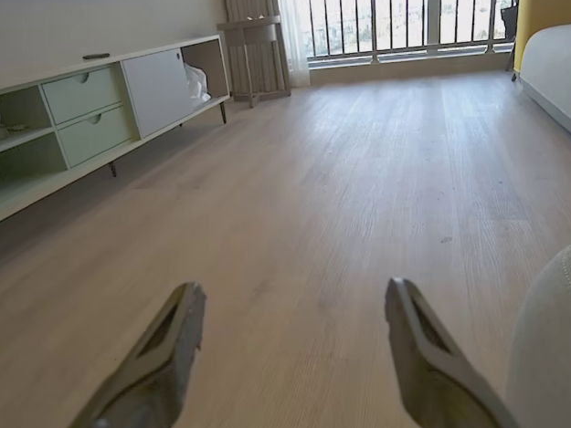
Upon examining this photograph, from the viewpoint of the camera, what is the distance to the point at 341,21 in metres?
3.61

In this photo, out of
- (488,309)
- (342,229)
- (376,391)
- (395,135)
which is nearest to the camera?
(376,391)

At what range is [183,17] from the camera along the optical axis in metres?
2.96

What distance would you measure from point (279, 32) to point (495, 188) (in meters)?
2.37

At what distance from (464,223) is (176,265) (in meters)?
0.80

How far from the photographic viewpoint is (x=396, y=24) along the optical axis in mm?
3519

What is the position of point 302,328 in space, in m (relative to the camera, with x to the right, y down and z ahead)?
(0.037, 0.238, 0.927)

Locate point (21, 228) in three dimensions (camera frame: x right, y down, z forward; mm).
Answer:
(-968, 55, 1664)

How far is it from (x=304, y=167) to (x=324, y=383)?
115.7 cm

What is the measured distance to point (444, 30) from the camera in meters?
3.45

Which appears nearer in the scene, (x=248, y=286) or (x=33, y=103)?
(x=248, y=286)

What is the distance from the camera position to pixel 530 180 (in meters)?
1.43

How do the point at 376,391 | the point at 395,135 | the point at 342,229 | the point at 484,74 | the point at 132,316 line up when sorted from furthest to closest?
the point at 484,74
the point at 395,135
the point at 342,229
the point at 132,316
the point at 376,391

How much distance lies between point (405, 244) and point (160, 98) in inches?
54.36

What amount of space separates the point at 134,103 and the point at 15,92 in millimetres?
485

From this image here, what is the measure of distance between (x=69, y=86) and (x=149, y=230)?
1.936ft

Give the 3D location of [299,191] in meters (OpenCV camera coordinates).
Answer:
(0.050, -0.079, 1.614)

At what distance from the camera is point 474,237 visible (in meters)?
1.16

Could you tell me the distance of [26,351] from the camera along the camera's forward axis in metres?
0.98

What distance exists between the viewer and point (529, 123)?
6.441ft

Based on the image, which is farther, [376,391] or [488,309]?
[488,309]

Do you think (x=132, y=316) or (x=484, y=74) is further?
(x=484, y=74)

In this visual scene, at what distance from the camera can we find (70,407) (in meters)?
0.81
